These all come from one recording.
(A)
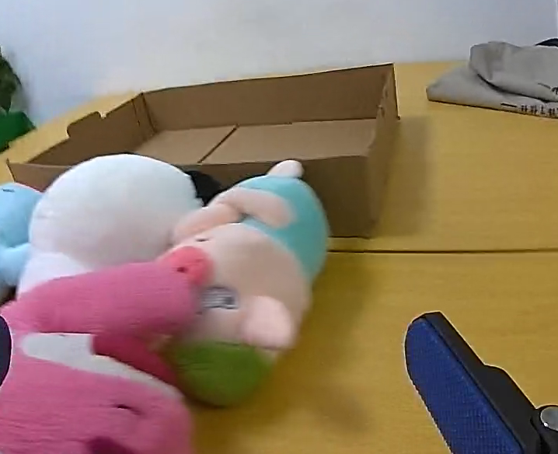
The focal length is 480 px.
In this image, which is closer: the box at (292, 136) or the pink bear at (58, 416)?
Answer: pink bear
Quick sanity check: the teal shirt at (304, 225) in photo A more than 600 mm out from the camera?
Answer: nope
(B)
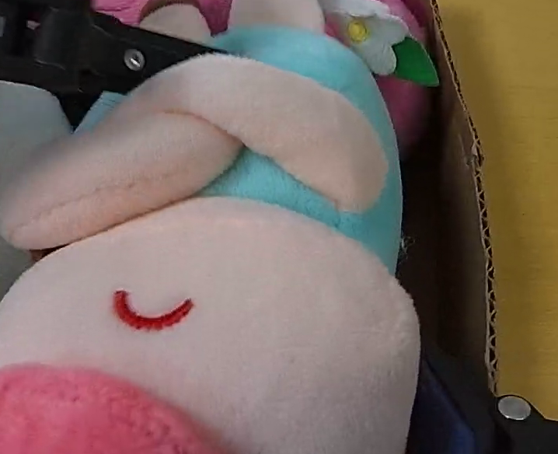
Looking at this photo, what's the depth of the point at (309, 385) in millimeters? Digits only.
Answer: 73
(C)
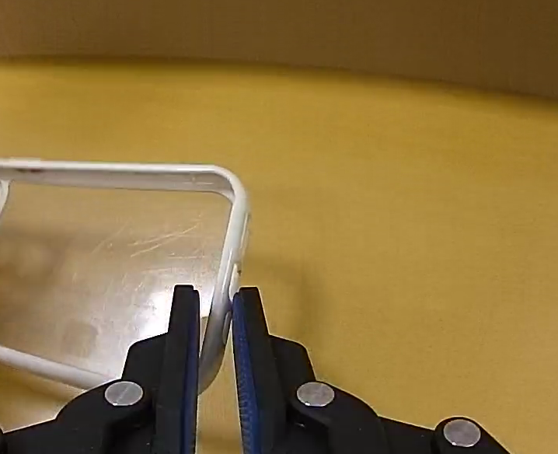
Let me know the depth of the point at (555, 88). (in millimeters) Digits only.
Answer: 224
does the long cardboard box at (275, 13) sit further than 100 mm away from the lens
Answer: yep
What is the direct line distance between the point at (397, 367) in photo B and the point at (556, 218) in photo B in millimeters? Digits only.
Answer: 173
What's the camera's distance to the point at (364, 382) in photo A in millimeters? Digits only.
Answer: 293
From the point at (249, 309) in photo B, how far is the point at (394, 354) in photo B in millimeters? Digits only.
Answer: 28
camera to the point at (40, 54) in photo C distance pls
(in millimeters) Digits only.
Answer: 271
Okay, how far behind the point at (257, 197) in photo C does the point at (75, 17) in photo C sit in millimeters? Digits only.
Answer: 40
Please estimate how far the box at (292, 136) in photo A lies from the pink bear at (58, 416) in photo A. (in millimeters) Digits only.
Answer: 603
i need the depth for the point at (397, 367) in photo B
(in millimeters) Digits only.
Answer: 82
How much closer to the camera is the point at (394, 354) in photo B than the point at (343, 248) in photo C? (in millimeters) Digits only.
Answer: 105
